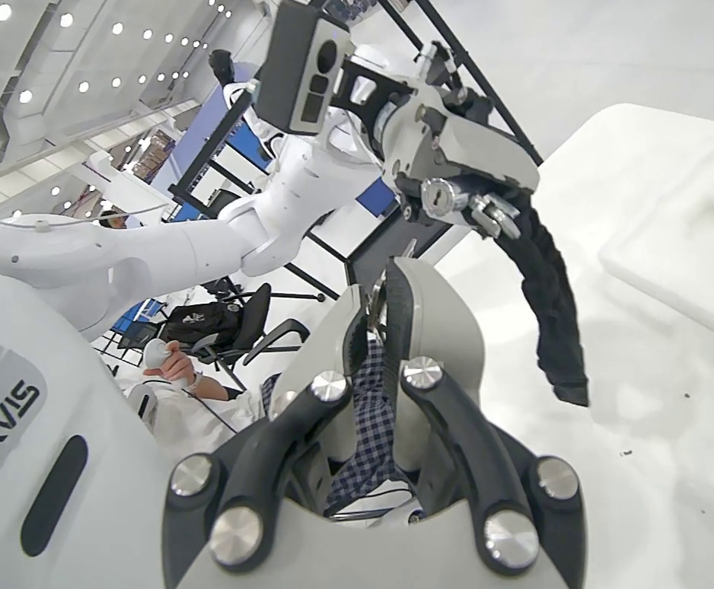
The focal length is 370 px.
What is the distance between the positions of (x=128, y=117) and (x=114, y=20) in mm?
1448

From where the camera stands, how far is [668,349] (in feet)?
1.188

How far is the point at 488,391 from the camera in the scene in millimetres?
515

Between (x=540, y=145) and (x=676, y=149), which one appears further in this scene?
(x=540, y=145)

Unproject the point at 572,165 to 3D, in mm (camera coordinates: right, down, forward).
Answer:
(376, -229, 593)

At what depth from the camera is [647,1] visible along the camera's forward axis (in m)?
1.508

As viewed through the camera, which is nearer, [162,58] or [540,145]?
[540,145]

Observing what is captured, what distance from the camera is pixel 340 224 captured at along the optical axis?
309.3 centimetres

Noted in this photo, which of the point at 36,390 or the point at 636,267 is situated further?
the point at 636,267

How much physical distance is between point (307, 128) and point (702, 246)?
43.1cm

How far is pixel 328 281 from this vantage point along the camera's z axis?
8.756 ft

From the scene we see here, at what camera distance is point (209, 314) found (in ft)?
7.472

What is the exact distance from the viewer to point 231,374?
2.248 metres

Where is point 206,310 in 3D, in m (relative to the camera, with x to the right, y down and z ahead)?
(-0.925, 0.093, 2.315)

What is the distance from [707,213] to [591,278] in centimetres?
15.2

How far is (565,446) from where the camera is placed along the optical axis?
401 mm

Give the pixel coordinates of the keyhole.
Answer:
(437, 195)

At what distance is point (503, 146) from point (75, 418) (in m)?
0.309
